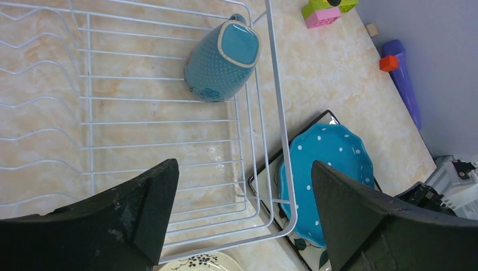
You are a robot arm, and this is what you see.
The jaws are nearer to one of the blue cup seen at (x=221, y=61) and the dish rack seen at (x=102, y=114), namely the blue cup.
